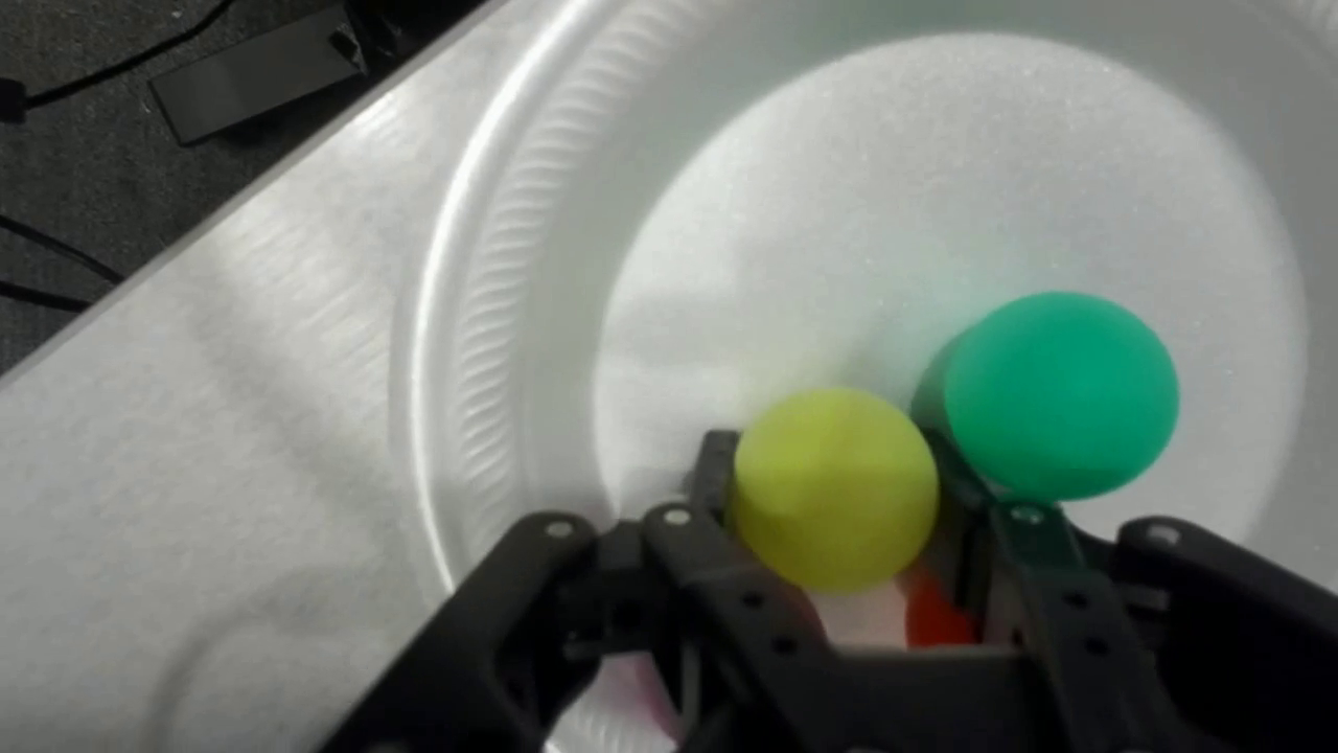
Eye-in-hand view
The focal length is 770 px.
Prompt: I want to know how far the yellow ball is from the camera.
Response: approximately 141 millimeters

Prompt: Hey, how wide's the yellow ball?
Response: approximately 39 millimeters

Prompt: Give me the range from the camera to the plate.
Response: approximately 160 millimeters

